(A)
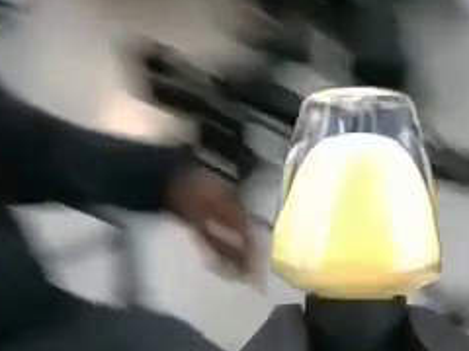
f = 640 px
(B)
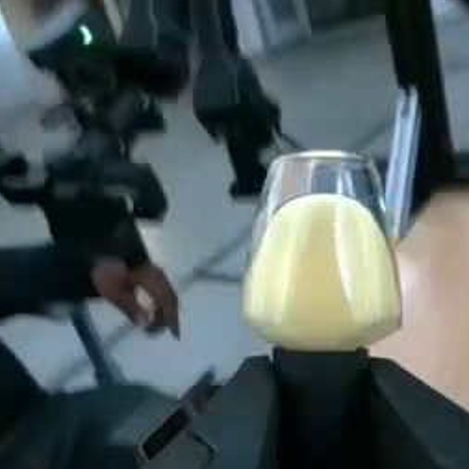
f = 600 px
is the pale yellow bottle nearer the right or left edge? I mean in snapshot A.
right
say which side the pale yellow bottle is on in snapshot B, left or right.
right
